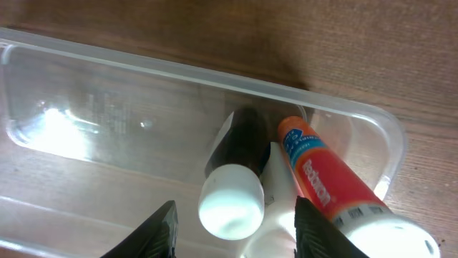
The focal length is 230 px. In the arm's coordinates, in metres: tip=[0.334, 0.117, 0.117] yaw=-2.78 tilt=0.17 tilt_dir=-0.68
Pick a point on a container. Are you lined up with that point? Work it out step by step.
Container: pixel (113, 115)
Going straight down, the gripper lands at: (227, 207)
Gap right in the image ≈ -0.120 m
Gap up in the image ≈ 0.010 m
Image right, in the arm's axes = (cos(yaw), sin(yaw)) = (cos(-2.78), sin(-2.78)) = (-0.935, -0.354)
Image up, in the arm's axes = (-sin(yaw), cos(yaw)) = (0.354, -0.935)
Move = gap right * image right + gap up * image up = -0.120 * (-0.935, -0.354) + 0.010 * (0.354, -0.935) = (0.116, 0.033) m
New position = tip + move = (0.334, 0.117) + (0.116, 0.033) = (0.450, 0.150) m
Length of the move = sqrt(0.116^2 + 0.033^2) = 0.121 m
Lined up (within 0.02 m)? 0.121 >= 0.02, so no
